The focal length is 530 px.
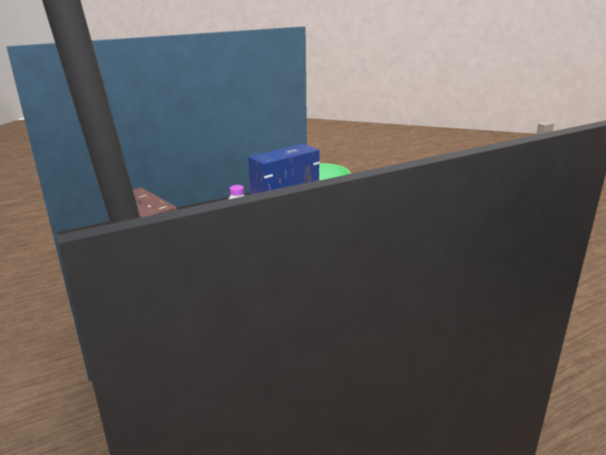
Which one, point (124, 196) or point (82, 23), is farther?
point (124, 196)

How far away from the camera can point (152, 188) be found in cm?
160.3

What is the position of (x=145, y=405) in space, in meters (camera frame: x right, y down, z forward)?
(-0.182, 0.205, 0.611)

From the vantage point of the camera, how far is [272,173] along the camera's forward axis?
1.130 metres

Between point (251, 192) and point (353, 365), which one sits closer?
point (353, 365)

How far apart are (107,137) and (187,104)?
77.7 centimetres

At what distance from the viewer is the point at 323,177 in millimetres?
1632

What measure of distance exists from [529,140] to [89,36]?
65.2 cm

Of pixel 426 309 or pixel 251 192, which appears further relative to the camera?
pixel 251 192

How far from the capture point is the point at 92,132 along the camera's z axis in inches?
31.58

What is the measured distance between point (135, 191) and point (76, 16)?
0.683 m

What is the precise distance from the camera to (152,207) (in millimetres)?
1283

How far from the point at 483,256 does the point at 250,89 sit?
104.4 cm

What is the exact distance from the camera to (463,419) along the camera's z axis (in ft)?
3.165

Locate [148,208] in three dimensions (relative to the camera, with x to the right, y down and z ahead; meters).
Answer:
(-0.371, -0.045, 1.275)

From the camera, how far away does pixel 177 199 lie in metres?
1.656

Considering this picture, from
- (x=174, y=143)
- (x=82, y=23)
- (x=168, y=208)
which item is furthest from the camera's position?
(x=174, y=143)

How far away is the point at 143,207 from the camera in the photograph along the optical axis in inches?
50.53

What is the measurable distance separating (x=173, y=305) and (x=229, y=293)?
65 millimetres

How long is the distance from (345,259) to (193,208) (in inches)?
8.42

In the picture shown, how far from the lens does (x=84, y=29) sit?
0.751 meters

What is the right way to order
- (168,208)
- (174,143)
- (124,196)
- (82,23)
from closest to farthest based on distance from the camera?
1. (82,23)
2. (124,196)
3. (168,208)
4. (174,143)

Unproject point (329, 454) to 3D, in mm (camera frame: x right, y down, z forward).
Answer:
(40, 349, 813)
